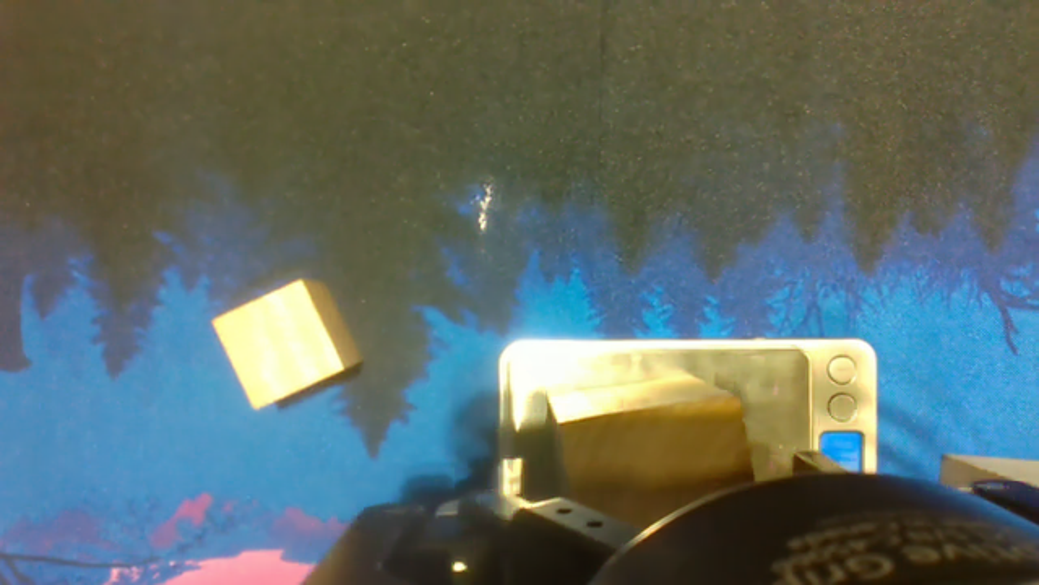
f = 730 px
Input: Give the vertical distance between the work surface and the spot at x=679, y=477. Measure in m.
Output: 0.070 metres
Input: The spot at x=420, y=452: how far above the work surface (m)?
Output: 0.000 metres
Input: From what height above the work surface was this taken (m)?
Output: 0.254 metres
